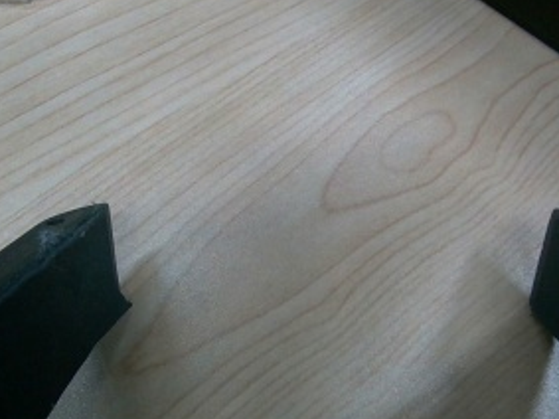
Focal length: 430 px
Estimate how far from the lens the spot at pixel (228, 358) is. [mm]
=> roughly 91 millimetres
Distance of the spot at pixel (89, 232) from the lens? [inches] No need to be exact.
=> roughly 3 inches
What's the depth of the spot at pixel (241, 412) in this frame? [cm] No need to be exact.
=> roughly 9 centimetres
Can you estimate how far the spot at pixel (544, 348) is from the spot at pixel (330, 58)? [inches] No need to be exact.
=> roughly 4 inches
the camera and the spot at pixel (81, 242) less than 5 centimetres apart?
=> no
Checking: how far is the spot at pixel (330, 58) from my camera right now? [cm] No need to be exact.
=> roughly 13 centimetres
